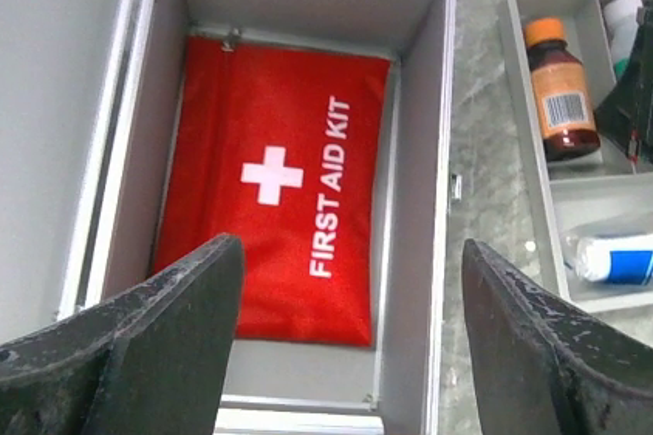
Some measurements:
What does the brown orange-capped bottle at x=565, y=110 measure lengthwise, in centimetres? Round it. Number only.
10
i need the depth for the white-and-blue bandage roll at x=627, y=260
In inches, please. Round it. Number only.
16
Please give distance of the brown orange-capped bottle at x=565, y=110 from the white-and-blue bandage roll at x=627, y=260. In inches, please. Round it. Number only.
4
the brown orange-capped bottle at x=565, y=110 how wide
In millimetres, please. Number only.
36
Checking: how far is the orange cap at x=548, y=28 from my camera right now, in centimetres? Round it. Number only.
44
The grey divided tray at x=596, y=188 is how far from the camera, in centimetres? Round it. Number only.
43
